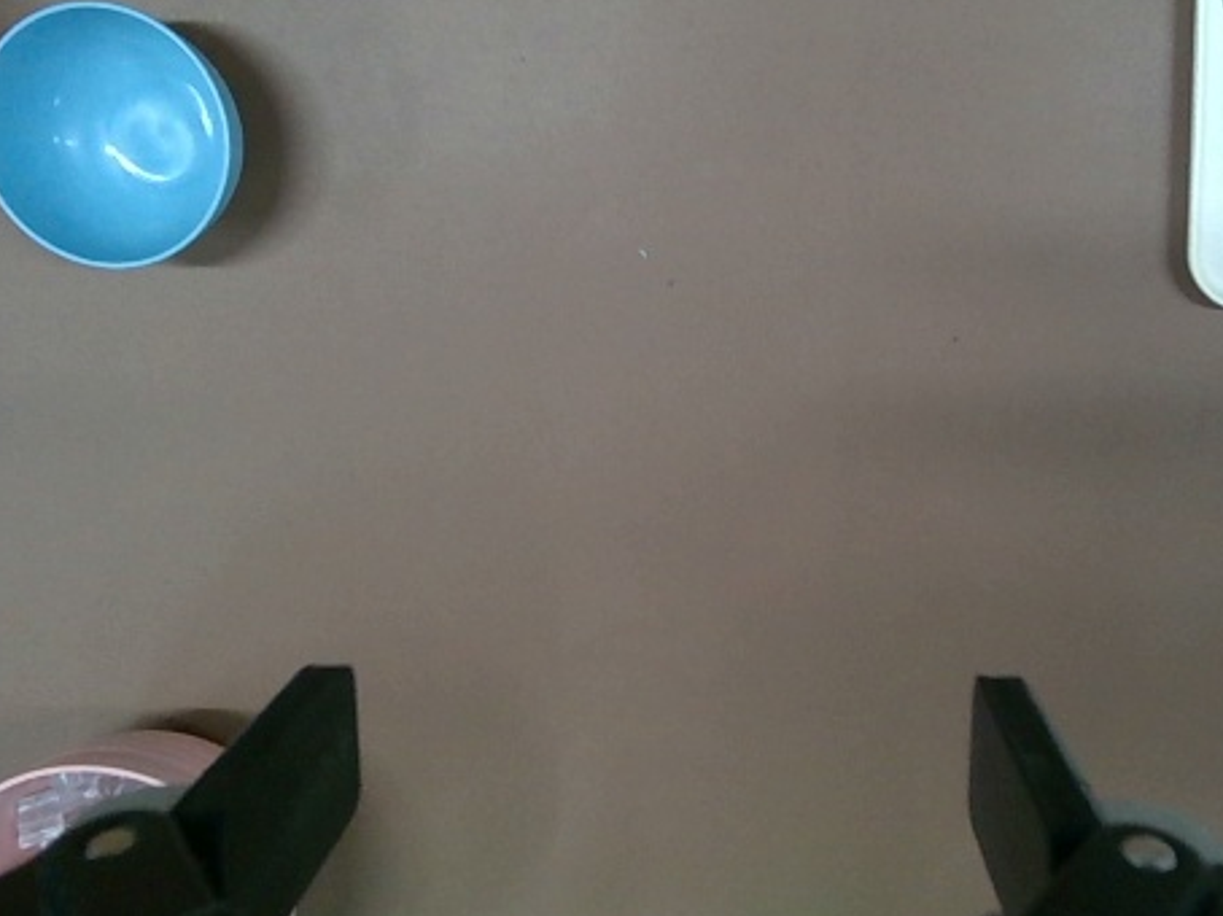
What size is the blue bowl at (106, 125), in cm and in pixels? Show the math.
Real size ≈ 13.3 cm
Edge pixels: (16, 220), (190, 47)
Apparent size = √((190 - 16)² + (220 - 47)²) = 245 px
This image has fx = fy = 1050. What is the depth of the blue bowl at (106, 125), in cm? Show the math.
Distance = focal length · real size / apparent size = 1050 · 13.3 / 245 = 57.0 cm
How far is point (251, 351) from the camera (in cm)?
60.9
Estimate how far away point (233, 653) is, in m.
0.643
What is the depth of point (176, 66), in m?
0.553
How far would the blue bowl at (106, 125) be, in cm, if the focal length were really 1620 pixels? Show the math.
Distance = focal length · real size / apparent size = 1620 · 13.3 / 245 = 87.9 cm
